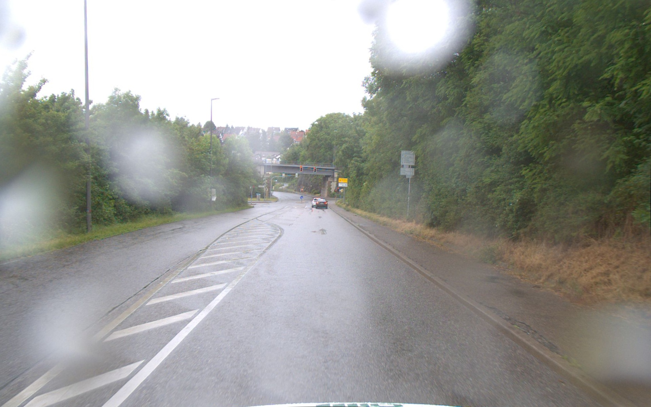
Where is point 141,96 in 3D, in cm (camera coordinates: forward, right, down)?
(3200, -1107, -576)

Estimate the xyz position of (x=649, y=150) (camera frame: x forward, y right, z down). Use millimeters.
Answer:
(10568, 6155, -923)

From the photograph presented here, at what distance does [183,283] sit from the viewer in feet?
32.8

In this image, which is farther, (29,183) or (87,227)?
(87,227)

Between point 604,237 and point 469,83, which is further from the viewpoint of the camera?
point 469,83

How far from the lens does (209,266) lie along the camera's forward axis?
12.5 meters

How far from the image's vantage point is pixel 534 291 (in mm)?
9436

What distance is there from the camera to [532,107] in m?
12.5

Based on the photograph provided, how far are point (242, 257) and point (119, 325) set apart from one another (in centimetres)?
793

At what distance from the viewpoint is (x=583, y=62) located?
1066cm

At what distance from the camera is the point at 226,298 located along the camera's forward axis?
8.33 metres

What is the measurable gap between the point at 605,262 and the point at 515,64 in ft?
19.0

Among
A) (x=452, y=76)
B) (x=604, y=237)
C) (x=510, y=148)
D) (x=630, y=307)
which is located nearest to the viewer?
(x=630, y=307)

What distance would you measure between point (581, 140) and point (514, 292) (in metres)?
3.55

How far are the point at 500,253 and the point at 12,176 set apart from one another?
15.3m

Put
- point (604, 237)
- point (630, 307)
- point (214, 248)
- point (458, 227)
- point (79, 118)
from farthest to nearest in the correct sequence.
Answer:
point (79, 118)
point (458, 227)
point (214, 248)
point (604, 237)
point (630, 307)

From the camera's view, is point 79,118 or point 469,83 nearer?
point 469,83

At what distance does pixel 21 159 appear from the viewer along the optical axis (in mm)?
17764

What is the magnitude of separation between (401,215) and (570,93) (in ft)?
79.2

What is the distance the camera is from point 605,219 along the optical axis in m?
10.5

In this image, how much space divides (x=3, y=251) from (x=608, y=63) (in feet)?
48.1

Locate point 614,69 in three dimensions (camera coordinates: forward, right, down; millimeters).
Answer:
(9231, 4776, -2100)

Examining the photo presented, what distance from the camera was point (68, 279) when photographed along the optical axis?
10436 mm
